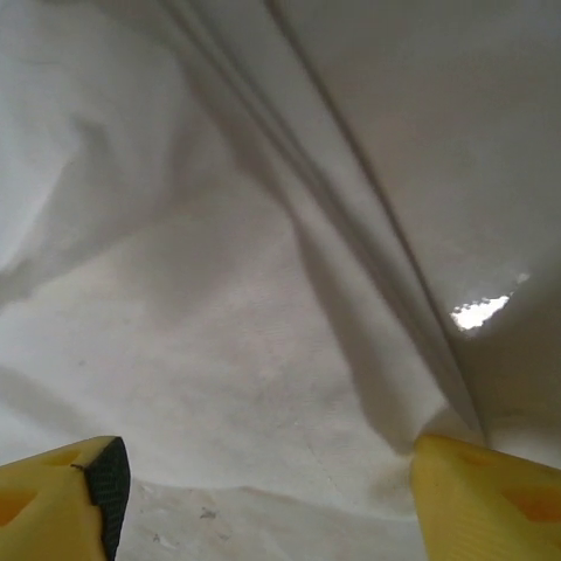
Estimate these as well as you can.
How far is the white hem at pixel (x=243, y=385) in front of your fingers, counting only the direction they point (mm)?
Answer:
29
